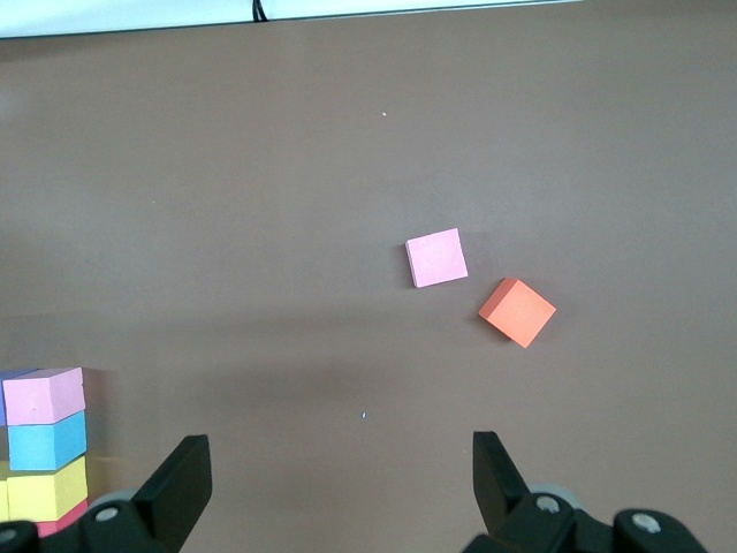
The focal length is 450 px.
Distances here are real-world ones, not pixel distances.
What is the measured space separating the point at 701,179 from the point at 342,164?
18.67 inches

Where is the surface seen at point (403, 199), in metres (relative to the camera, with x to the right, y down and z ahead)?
(0.043, -0.105, 0.599)

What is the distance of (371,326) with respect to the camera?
607mm

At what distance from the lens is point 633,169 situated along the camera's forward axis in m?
0.58

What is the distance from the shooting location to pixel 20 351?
2.069 feet

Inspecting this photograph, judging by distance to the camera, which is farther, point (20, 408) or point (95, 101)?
point (95, 101)

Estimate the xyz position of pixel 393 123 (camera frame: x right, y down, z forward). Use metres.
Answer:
(0.029, -0.207, 0.596)

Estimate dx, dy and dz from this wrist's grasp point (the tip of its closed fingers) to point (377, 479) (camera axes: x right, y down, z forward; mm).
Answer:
(19, 219, 451)

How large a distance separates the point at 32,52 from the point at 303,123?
1.293 ft

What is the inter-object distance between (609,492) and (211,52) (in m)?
0.81

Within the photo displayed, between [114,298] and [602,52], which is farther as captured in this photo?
[114,298]

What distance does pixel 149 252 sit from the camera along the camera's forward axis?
2.025ft

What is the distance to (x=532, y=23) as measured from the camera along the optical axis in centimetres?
58.3

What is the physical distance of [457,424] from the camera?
607 mm

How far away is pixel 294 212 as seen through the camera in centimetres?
60.6

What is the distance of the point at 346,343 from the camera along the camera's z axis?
0.61m

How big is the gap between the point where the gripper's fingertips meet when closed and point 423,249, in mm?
398

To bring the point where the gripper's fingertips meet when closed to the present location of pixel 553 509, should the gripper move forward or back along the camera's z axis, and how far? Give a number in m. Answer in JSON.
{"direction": "back", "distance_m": 0.063}

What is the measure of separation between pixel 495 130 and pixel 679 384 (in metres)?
0.42

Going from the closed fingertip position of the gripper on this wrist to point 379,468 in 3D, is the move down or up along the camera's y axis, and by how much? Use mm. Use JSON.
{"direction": "down", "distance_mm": 203}

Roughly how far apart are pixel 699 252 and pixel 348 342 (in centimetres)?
48.2

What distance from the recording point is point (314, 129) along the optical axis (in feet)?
1.97

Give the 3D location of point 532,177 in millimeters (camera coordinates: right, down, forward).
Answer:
(214, -133, 591)

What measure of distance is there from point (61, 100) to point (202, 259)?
0.978 ft
